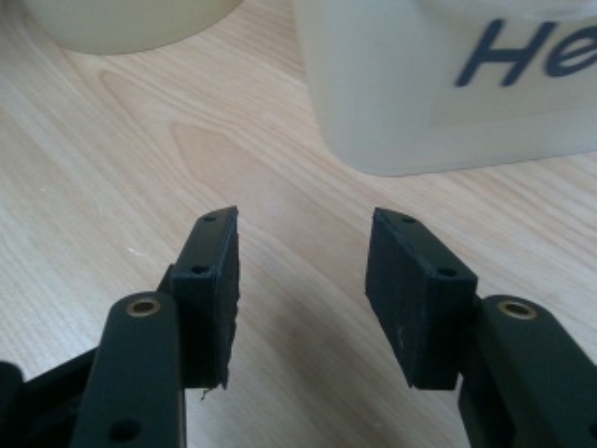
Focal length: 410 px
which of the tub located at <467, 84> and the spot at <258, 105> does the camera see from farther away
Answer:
The spot at <258, 105>
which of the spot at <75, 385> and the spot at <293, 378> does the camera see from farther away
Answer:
The spot at <293, 378>
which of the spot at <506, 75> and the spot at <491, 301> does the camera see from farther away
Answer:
The spot at <506, 75>
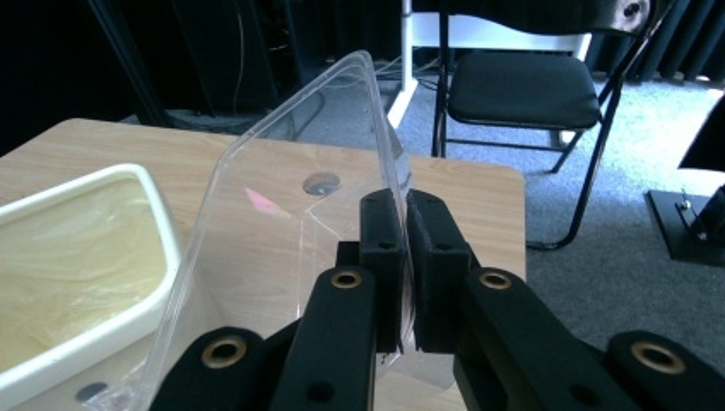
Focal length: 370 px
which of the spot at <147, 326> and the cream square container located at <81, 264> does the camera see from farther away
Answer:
The cream square container located at <81, 264>
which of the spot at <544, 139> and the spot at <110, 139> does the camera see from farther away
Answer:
The spot at <544, 139>
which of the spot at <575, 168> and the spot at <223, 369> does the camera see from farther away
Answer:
The spot at <575, 168>
